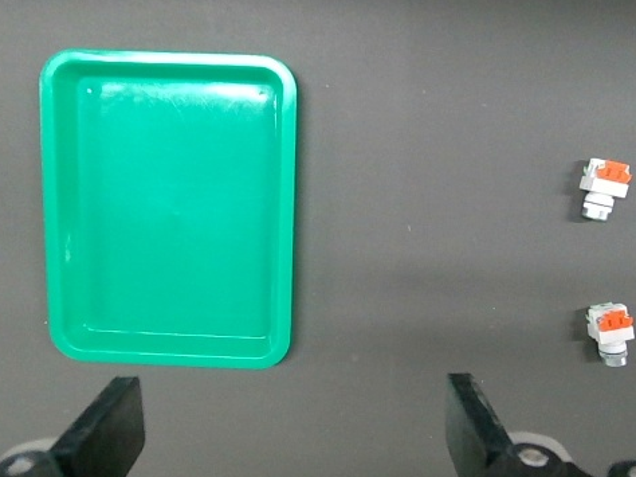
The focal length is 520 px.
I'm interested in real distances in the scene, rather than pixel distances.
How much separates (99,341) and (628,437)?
617 millimetres

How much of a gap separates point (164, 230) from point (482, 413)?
0.501 metres

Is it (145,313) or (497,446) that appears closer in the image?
(497,446)

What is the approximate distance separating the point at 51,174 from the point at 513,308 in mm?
520

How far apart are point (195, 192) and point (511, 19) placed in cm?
38.2

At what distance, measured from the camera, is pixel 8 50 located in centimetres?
55.0

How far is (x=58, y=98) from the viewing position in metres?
0.536

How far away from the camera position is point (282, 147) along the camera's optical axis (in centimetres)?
52.8

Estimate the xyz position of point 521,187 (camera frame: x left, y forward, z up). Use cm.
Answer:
(-22.1, 55.6, 5.5)

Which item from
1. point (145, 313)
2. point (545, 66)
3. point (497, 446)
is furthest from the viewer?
point (145, 313)

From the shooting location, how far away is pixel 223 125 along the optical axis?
55.4cm

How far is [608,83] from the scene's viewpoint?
1.746 ft

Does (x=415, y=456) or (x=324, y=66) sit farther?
(x=415, y=456)

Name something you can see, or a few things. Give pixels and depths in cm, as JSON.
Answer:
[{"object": "white buttons", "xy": [604, 187], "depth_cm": 52.6}, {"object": "green tray", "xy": [171, 207], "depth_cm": 57.3}]

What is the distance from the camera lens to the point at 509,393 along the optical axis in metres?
0.600

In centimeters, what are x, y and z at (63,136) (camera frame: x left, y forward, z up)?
(26.9, 54.9, 10.8)

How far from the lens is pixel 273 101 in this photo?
0.546 metres

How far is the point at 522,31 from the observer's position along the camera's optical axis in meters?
0.526
